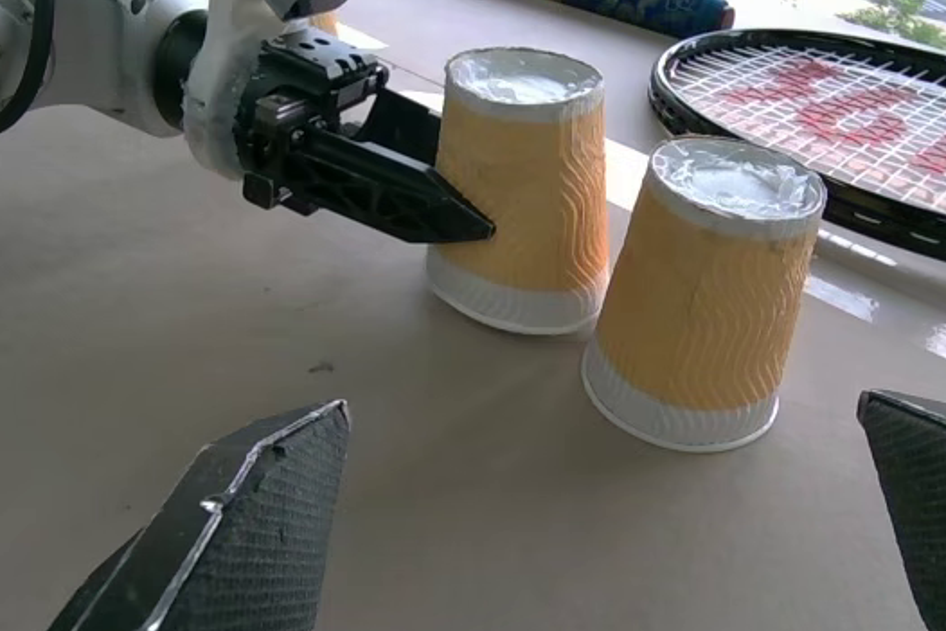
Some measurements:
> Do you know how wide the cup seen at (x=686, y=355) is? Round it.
2 in
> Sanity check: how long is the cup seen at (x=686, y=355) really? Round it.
4 in
